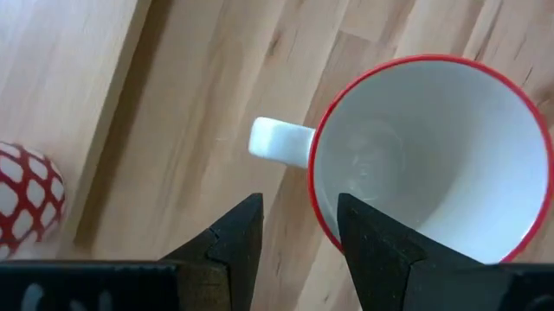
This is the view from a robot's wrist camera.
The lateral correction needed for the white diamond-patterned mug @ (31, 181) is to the left.
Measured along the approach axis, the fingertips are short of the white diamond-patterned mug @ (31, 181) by 1.5in.
